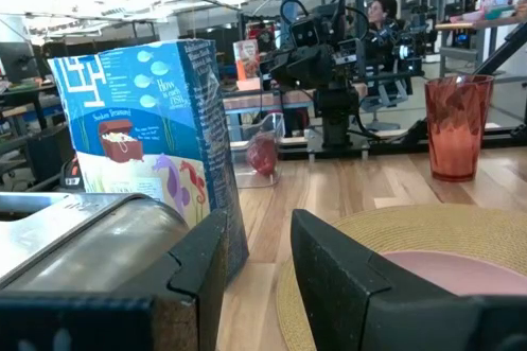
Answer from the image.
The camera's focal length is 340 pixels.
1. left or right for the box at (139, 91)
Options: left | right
left
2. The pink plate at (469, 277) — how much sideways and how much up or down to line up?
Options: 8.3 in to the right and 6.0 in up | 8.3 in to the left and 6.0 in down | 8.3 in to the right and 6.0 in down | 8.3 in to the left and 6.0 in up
8.3 in to the right and 6.0 in down
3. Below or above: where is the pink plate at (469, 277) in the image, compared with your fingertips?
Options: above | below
below
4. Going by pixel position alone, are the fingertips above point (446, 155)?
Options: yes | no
no
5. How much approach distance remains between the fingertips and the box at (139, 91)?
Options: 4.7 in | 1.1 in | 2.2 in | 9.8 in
9.8 in
